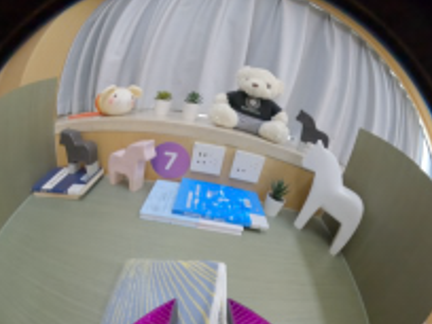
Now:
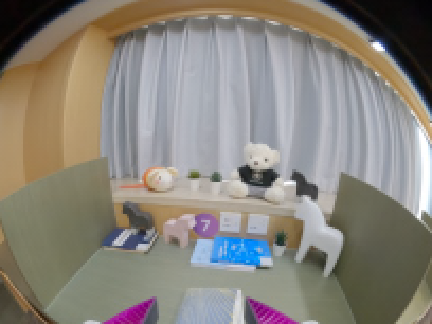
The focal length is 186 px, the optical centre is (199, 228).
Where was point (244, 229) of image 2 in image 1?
[227, 172]
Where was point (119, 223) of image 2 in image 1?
[59, 161]
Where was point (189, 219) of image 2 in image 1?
[146, 145]
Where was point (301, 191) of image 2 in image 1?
[307, 138]
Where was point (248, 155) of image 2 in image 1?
[244, 77]
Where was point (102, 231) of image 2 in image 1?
[35, 172]
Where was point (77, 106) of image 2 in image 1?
out of view
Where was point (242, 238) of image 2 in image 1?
[222, 184]
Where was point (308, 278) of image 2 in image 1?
[313, 253]
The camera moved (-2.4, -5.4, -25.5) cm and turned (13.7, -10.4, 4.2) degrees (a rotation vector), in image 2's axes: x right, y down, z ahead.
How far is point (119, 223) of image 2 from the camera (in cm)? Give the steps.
Same point in image 1: (59, 161)
Lens distortion: too large to triangulate
Estimated depth ≈ 90.0 cm
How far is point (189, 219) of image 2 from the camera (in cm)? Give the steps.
Same point in image 1: (146, 145)
Lens distortion: too large to triangulate
Estimated depth ≈ 73.1 cm
